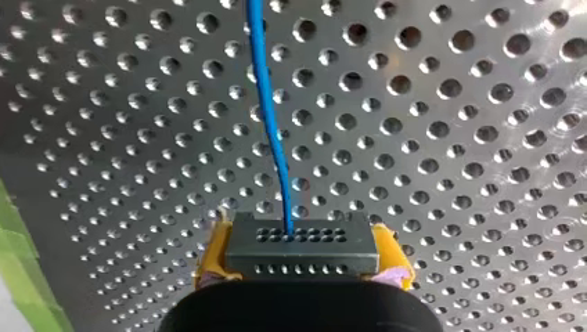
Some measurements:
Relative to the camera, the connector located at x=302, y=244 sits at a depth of 11.4 cm.
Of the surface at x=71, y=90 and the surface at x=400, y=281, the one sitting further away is the surface at x=71, y=90.
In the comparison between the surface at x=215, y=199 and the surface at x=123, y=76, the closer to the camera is the surface at x=123, y=76.
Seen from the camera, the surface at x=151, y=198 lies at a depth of 24.3 cm.
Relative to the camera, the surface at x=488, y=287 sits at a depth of 24.1 cm.
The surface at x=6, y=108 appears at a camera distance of 21.9 cm.
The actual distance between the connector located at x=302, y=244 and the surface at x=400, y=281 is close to 2.9 cm.
